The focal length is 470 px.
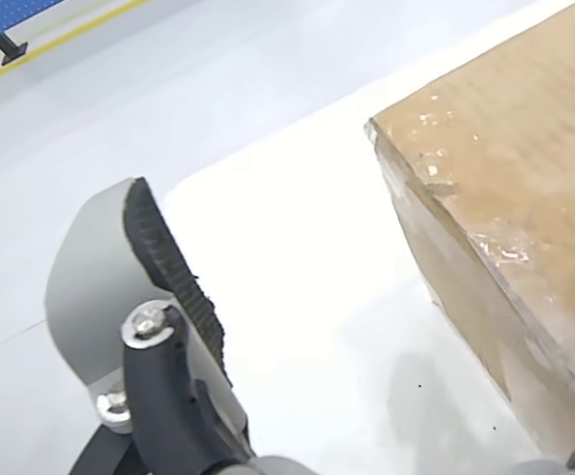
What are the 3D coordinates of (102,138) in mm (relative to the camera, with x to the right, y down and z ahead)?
(-679, -371, 1884)

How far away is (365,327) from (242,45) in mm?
1824

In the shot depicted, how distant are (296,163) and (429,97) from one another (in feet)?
0.849

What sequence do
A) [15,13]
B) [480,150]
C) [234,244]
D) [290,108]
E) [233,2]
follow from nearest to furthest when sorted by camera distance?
[480,150]
[234,244]
[290,108]
[233,2]
[15,13]

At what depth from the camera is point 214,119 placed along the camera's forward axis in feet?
5.557

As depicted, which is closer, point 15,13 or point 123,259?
point 123,259

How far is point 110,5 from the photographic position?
259.4 cm

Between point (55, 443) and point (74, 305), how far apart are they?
1321mm

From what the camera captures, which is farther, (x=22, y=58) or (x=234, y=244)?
(x=22, y=58)

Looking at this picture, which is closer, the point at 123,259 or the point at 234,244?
the point at 123,259

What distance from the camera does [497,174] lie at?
12.9cm

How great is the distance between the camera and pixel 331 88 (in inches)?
61.01

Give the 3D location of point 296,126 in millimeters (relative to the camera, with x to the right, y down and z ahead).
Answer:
(7, -103, 434)

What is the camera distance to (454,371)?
10.56 inches

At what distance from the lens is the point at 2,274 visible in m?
1.657

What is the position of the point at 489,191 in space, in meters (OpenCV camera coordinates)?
(0.058, -0.013, 0.127)

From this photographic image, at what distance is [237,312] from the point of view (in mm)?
349

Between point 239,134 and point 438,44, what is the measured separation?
74.4 centimetres

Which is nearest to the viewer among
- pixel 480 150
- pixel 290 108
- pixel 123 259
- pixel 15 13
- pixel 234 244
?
pixel 123 259

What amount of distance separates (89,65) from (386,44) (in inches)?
55.95

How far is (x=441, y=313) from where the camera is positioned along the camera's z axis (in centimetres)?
28.9

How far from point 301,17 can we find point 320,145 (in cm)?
167.4

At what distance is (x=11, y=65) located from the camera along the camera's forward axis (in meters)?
2.583
